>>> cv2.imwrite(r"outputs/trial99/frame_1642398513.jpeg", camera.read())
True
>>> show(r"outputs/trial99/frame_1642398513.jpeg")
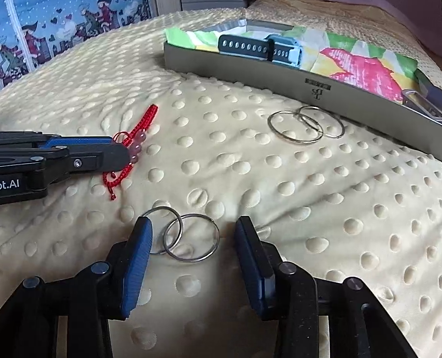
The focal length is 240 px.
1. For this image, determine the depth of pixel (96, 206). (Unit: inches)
5.0 inches
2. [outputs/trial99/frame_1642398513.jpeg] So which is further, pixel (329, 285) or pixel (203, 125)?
pixel (203, 125)
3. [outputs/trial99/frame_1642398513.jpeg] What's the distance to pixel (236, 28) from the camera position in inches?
14.7 inches
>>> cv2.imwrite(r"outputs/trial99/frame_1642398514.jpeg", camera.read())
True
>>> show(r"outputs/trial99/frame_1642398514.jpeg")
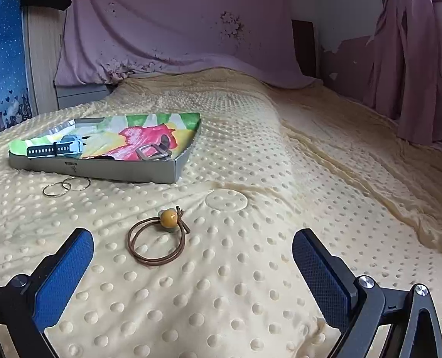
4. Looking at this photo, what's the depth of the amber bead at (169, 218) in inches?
8.6 inches
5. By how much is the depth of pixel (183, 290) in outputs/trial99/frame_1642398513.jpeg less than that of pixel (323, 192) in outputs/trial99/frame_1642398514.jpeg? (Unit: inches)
12.3 inches
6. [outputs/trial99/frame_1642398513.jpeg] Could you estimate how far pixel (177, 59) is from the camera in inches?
9.5 inches
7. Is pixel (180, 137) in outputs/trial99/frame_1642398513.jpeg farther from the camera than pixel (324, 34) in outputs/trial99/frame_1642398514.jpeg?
no
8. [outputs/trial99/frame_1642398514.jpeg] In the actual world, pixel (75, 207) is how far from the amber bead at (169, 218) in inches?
4.9 inches
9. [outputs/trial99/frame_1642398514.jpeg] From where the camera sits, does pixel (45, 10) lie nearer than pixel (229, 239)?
no
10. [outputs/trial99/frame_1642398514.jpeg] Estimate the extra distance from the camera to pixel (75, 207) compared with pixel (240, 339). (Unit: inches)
4.1 inches
